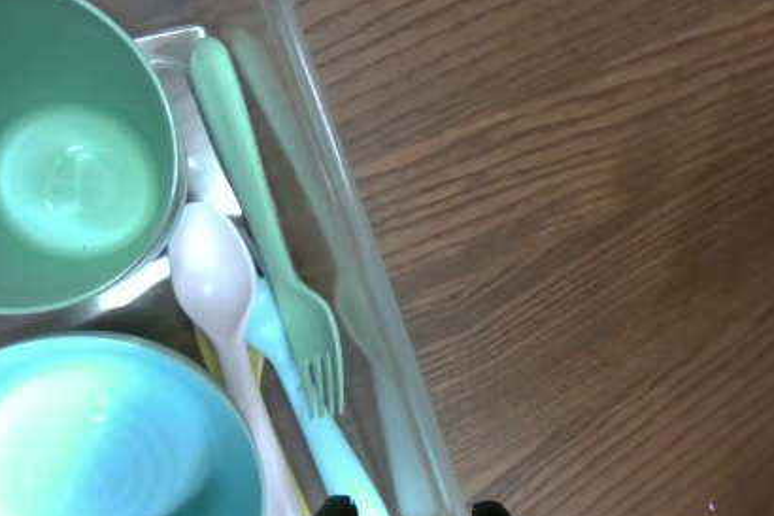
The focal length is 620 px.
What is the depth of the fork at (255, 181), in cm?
26.4
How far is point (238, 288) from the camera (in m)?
0.249
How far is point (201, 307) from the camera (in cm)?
24.5
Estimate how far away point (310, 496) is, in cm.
28.4
